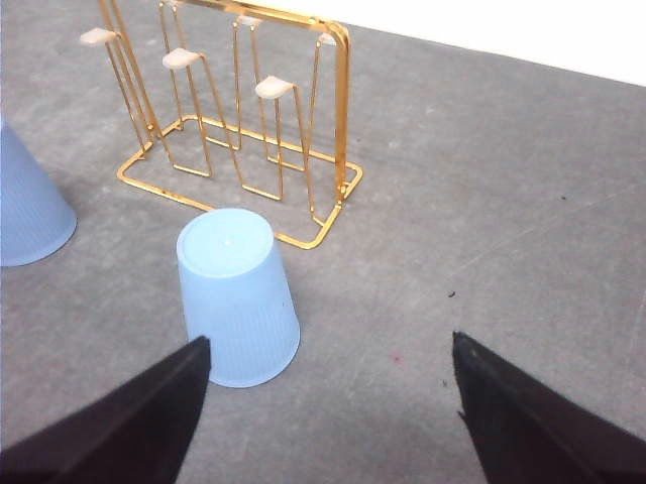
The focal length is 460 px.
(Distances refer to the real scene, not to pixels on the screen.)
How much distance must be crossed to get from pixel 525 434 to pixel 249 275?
0.634 ft

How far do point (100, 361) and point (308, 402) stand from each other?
0.509 ft

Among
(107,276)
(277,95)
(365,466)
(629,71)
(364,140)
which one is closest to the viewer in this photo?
(365,466)

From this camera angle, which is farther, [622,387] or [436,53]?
[436,53]

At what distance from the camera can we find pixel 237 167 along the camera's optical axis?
46.0cm

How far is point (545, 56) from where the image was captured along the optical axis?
0.648 meters

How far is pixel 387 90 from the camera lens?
23.55 inches

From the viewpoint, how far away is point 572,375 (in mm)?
334

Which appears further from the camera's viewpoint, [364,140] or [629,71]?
[629,71]

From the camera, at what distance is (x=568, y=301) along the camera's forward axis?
0.378m

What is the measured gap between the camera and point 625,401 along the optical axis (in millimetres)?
322

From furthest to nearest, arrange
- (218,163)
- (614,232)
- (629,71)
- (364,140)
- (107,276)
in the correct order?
(629,71), (364,140), (218,163), (614,232), (107,276)

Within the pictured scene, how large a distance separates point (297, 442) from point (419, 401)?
0.288ft

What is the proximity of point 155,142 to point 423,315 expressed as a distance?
1.147ft

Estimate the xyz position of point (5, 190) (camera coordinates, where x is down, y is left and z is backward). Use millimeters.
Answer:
(-39, 250, -350)

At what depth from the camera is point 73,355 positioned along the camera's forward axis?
337 mm

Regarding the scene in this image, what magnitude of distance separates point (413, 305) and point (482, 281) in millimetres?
67

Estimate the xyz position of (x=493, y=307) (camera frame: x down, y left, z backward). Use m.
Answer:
(0.054, -0.131, -0.372)

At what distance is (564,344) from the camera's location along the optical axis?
0.351 m

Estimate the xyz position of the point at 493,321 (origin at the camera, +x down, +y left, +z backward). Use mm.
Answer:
(64, -128, -363)

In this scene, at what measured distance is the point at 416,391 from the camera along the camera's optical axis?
32.3 cm

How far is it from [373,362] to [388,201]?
0.177m

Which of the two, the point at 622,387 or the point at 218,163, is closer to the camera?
the point at 622,387
